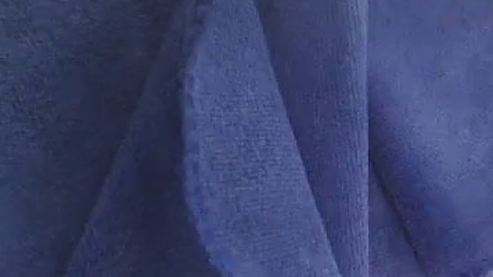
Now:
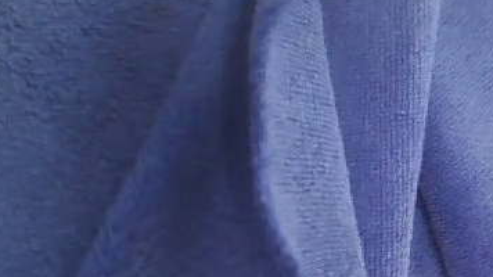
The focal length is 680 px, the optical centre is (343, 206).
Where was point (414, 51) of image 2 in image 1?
[349, 53]
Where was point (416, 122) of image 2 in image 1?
[358, 115]
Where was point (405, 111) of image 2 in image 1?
[347, 106]
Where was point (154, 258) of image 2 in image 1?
[136, 249]
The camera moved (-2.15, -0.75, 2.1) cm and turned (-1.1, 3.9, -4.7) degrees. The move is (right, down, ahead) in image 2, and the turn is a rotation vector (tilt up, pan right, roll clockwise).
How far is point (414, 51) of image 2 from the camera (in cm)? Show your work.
Same point in image 1: (349, 53)
Lens distortion: small
Without the rotation = (349, 53) rotated by (1.1, -3.9, 4.7) degrees = (316, 38)
Parallax in x = 316 - 414 = -98 px
Pixels from centre = 316 - 343 = -27 px
Depth = (focal length * move right - pixels from centre * move ahead) / parallax = (680 * (-2.15) - (-27) * 2.1) / (-98) = (-1462 - (-56.7)) / (-98) = -1405.3 / (-98) = 14.3 cm
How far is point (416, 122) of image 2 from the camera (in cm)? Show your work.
Same point in image 1: (358, 115)
Lens distortion: small
Without the rotation = (358, 115) rotated by (1.1, -3.9, 4.7) degrees = (320, 101)
Parallax in x = 320 - 416 = -96 px
Pixels from centre = 320 - 343 = -23 px
Depth = (focal length * move right - pixels from centre * move ahead) / parallax = (680 * (-2.15) - (-23) * 2.1) / (-96) = (-1462 - (-48.3)) / (-96) = -1413.7 / (-96) = 14.7 cm
